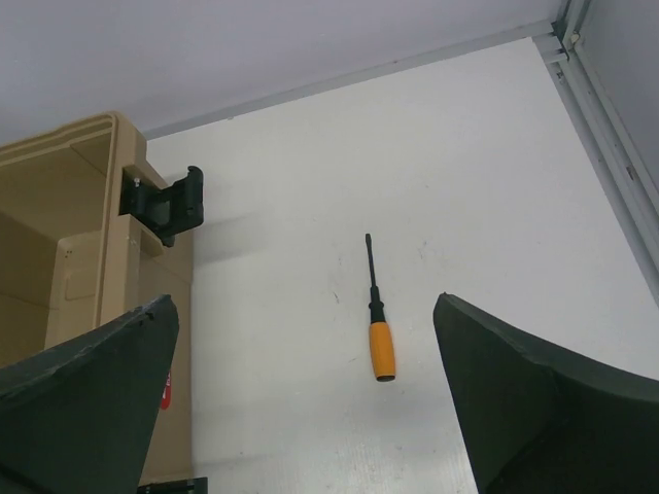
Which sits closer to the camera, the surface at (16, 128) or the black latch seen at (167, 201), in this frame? Checking the surface at (16, 128) against the black latch seen at (167, 201), the one with less depth is the black latch seen at (167, 201).
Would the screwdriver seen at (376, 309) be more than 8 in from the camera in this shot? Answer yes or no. yes
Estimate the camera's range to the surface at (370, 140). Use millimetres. In camera coordinates, the surface at (370, 140) has a depth of 545 mm.
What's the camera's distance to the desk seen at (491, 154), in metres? In camera coordinates, the desk seen at (491, 154) has a depth of 0.505 m.
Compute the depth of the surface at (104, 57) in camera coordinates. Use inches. Along the camera's viewing axis, the surface at (104, 57) is 20.7 in out.
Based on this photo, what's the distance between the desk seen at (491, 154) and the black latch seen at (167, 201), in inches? A straight line from the desk seen at (491, 154) to the black latch seen at (167, 201) would be 14.0 in long.
